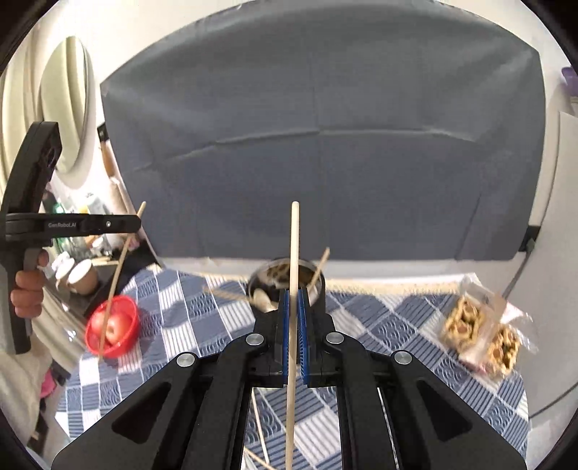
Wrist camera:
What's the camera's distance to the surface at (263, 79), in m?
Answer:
0.328 m.
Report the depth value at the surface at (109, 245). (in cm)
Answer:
59.7 cm.
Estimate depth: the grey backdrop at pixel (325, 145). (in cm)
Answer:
38.0 cm.
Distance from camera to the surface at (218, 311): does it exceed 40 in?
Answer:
No.
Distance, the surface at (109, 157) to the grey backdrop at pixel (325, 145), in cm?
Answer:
62.1 cm.
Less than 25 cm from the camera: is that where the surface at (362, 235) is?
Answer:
No.
